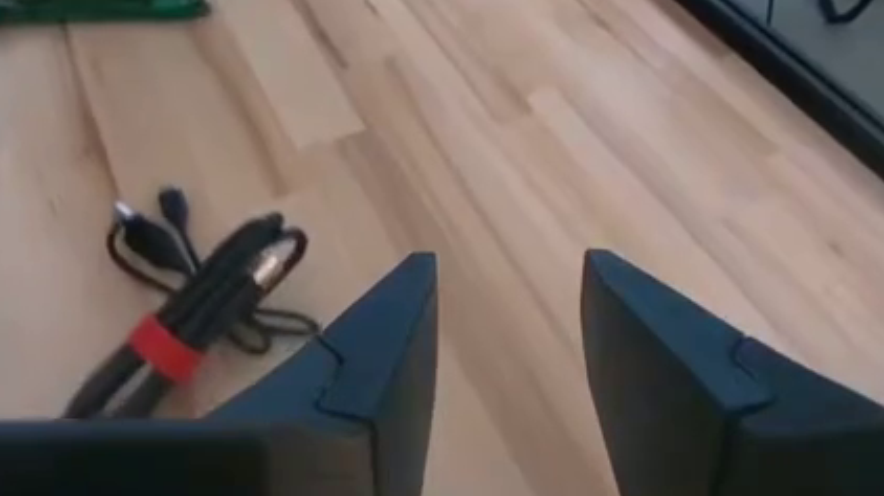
**how much sideways and how much vertical for the gripper to target the red strap
No need to be exact. Answer in a sentence.**
To center the red strap on the tool axis, the gripper moves 12 cm left and 10 cm down.

